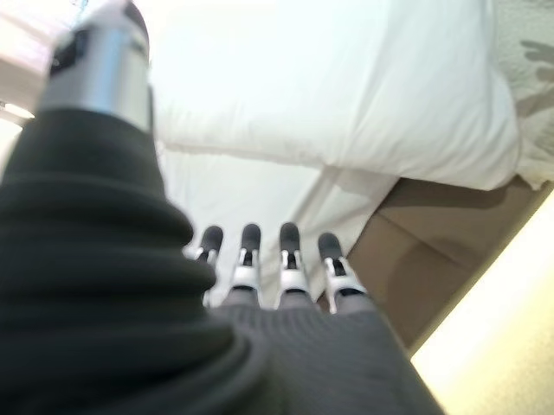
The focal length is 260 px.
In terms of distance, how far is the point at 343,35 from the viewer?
383 mm

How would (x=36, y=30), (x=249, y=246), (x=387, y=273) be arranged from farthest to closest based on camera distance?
1. (x=36, y=30)
2. (x=387, y=273)
3. (x=249, y=246)

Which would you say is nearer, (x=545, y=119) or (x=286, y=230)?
(x=286, y=230)

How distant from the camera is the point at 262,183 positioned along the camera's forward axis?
1.820ft

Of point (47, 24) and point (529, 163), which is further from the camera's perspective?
point (47, 24)

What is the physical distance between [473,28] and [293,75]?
24.1 centimetres

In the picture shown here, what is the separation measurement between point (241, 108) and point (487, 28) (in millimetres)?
385

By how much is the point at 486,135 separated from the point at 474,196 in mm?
133

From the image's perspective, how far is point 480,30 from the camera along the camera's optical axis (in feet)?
0.98

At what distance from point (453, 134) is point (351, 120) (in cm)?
12.1

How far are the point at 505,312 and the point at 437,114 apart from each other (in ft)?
1.31

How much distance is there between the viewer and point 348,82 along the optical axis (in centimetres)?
36.9

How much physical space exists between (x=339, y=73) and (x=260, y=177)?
25.2 cm

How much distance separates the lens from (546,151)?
32.8 centimetres

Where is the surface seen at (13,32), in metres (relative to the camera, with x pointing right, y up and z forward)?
(-2.006, 1.495, 2.098)

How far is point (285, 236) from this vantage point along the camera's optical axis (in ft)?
0.58

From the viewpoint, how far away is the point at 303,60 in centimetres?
43.0

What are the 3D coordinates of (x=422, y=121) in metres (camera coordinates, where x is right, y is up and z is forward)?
(0.212, 0.112, 0.324)

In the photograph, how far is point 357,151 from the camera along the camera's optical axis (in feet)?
1.20

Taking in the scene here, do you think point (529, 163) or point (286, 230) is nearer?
point (286, 230)

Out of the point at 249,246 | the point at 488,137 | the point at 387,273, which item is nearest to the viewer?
the point at 249,246

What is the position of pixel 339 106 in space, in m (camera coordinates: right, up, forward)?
(0.125, 0.151, 0.374)

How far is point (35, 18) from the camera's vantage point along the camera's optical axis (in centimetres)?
218.2
